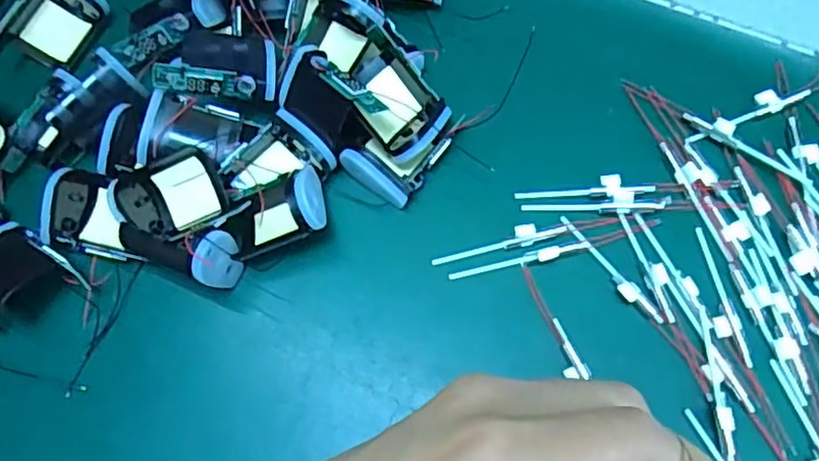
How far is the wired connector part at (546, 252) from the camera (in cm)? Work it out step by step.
Edges: (449, 278), (625, 235)
Actual span: about 7.8 cm
Span in pixels = sqrt((625 - 449)^2 + (278 - 235)^2) = 181 px
Focal length: about 660 px
Distance = focal length * actual span / span in pixels = 660 * 7.8 / 181 = 28.4 cm
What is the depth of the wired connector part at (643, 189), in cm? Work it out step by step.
Edges: (514, 193), (731, 187)
Actual span: about 9.6 cm
Span in pixels = sqrt((731 - 514)^2 + (193 - 187)^2) = 217 px
Distance = focal length * actual span / span in pixels = 660 * 9.6 / 217 = 29.2 cm
